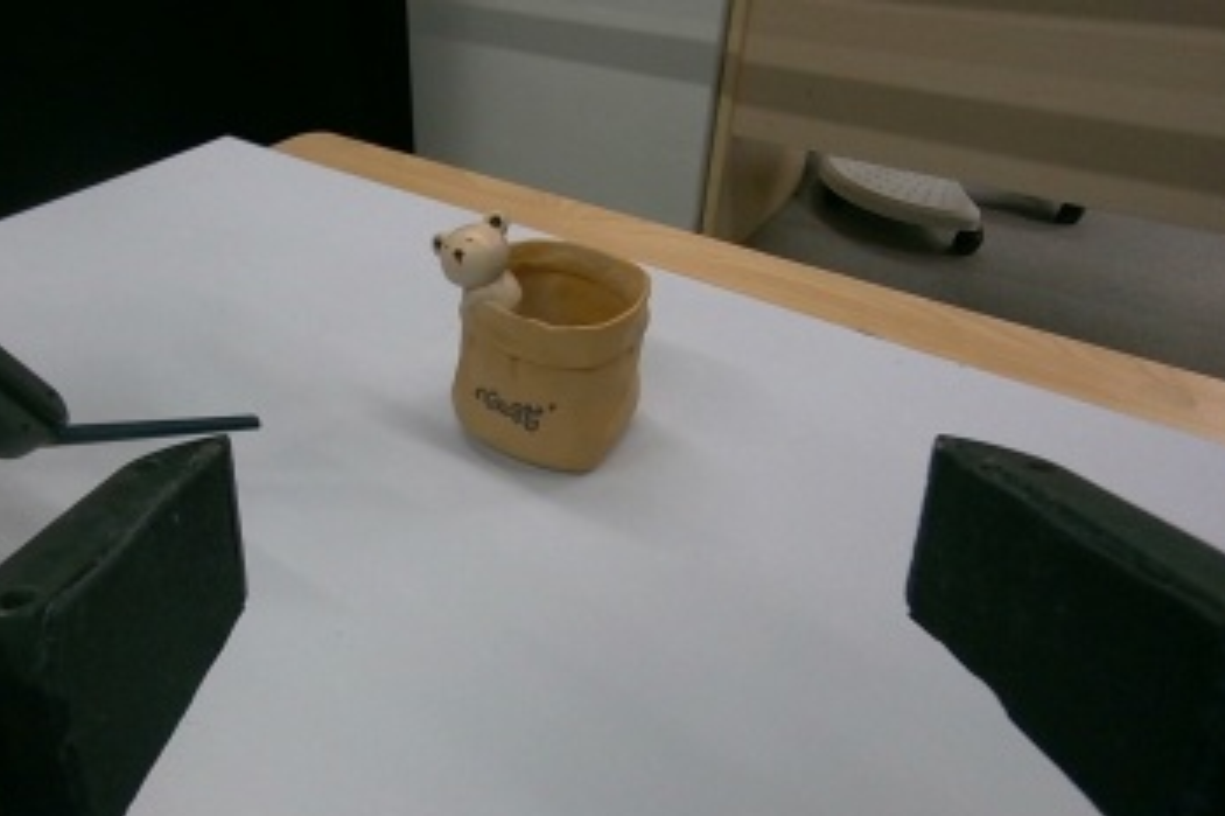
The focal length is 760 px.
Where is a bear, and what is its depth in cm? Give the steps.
Position in the image: (474, 246)
Edges: (470, 225), (483, 301)
Span in the image = sqrt((483 - 470)^2 + (301 - 225)^2) = 77 px
True span: about 2.9 cm
Depth = focal length * true span / span in the image = 760 * 2.9 / 77 = 28.6 cm
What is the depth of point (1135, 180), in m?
1.153
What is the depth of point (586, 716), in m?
0.246
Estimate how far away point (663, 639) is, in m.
0.268
